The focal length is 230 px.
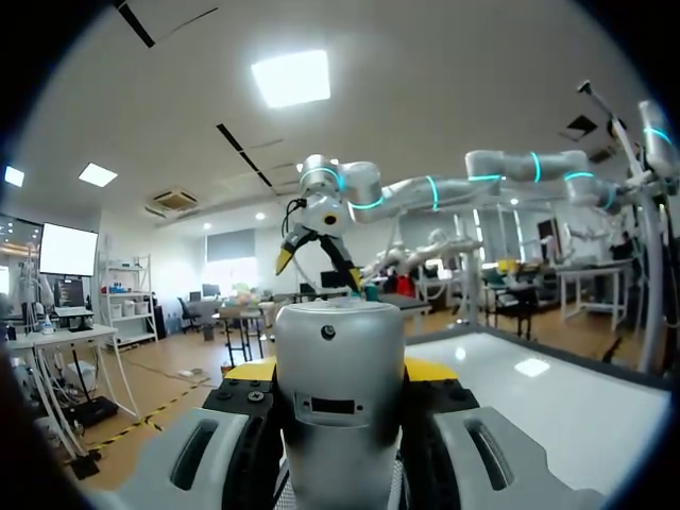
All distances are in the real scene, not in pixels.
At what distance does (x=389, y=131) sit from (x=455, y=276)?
3607mm

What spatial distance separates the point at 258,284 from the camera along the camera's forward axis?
4.996 metres

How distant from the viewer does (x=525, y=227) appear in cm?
421.5

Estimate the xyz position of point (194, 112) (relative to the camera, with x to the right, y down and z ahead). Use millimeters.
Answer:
(-1432, -1438, 1418)

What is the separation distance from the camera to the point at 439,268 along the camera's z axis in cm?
524.5

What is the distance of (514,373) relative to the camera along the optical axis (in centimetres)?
30.0

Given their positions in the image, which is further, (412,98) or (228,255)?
(228,255)

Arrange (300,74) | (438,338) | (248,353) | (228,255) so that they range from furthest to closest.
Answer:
(228,255)
(248,353)
(300,74)
(438,338)

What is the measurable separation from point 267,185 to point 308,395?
3.825 metres

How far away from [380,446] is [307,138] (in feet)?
9.215

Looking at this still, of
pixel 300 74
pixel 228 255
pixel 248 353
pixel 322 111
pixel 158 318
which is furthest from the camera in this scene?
pixel 228 255

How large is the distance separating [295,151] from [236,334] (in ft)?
11.400

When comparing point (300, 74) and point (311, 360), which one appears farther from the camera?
point (300, 74)

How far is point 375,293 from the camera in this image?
6.305 feet

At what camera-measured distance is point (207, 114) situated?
1.523 meters

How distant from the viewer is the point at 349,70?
1.374 meters

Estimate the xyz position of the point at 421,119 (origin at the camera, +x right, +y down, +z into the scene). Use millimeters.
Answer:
(865, -1631, 2080)

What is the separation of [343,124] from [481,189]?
2.139 meters

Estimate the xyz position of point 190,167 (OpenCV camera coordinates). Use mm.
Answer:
(-2087, -1292, 2315)

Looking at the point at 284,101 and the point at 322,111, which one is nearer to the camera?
the point at 284,101

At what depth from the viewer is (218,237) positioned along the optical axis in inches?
196.51

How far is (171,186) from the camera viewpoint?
2.606 m

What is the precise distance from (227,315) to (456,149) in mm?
3520
